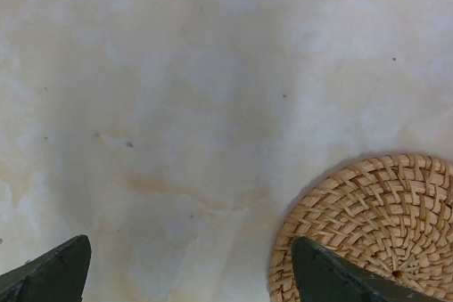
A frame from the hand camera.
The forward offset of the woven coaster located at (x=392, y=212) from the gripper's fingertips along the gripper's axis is 1.0 centimetres.
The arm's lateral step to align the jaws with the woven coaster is 8.5 centimetres right.
